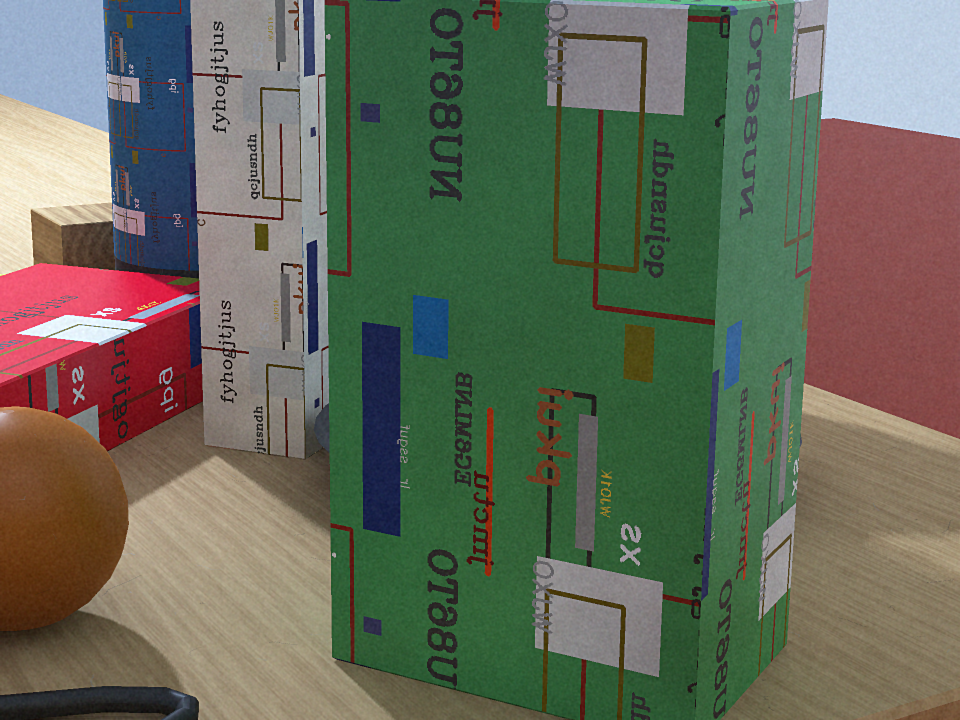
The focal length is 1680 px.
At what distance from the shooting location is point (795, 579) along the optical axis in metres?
0.47

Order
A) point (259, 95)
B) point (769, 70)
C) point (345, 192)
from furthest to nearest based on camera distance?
point (259, 95)
point (345, 192)
point (769, 70)

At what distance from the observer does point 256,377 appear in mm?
564

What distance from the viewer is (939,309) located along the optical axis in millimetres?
3464

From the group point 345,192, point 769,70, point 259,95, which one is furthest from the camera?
point 259,95

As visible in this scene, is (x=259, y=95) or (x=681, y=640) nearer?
(x=681, y=640)

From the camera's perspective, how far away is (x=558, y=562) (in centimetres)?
37.8

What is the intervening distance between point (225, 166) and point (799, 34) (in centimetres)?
23.6

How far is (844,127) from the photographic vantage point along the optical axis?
6377 mm

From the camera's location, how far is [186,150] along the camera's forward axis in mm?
654

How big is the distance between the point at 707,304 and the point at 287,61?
0.754ft

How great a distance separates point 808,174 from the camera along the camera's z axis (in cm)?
38.9

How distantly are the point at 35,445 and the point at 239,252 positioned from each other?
0.16 metres

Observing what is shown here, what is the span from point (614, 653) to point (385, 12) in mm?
151

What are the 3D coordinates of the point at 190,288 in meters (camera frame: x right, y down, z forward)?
(-0.110, -0.027, 0.640)

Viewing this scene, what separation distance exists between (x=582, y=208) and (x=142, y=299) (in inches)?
11.97

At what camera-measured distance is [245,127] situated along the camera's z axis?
543mm

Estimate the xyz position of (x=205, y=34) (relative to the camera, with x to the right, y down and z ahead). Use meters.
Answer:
(-0.088, -0.105, 0.540)

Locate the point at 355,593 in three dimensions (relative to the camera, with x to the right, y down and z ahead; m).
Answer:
(-0.030, 0.057, 0.408)

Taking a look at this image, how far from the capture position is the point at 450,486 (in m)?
0.39

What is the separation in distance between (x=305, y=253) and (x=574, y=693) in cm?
21.3

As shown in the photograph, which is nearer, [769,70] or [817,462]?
[769,70]

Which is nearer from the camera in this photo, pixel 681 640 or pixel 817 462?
pixel 681 640
